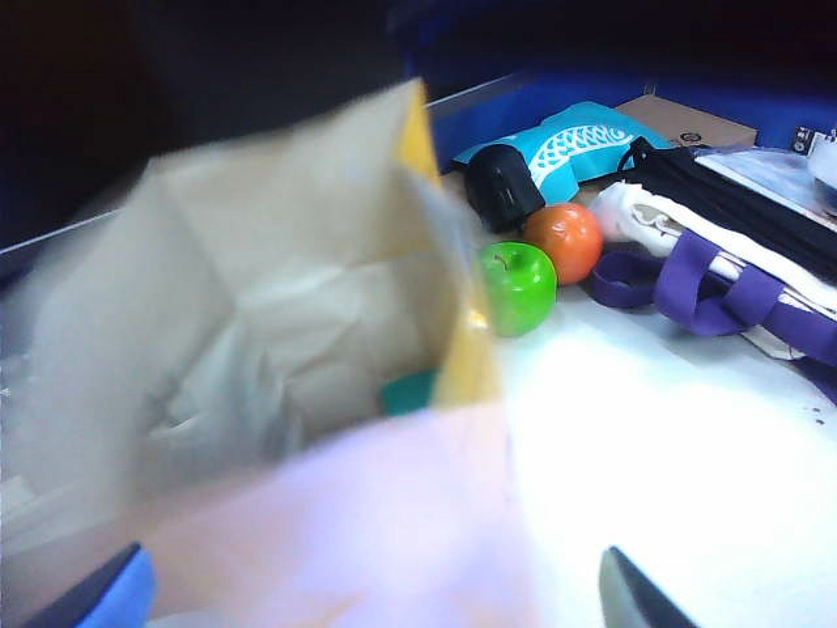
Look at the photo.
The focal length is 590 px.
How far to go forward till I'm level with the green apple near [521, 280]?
37.6 cm
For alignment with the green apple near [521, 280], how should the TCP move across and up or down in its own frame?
right: 8.1 cm, down: 13.1 cm
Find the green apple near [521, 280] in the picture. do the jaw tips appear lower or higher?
lower
